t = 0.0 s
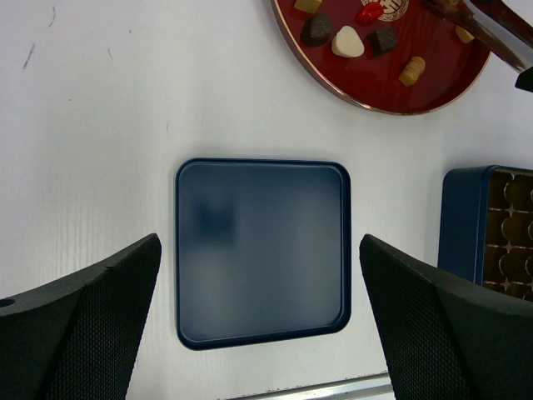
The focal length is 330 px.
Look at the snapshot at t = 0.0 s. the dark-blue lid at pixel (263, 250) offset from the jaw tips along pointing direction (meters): 0.096
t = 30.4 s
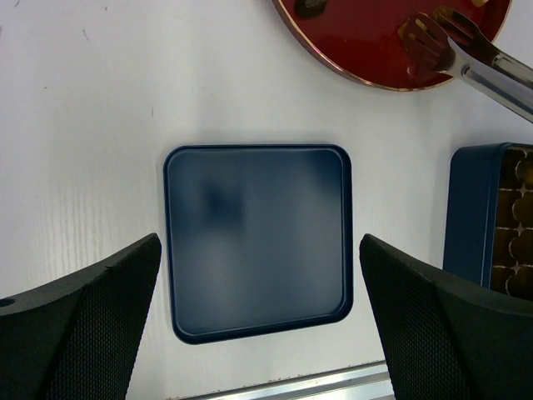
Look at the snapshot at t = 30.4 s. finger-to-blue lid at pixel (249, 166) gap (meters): 0.175
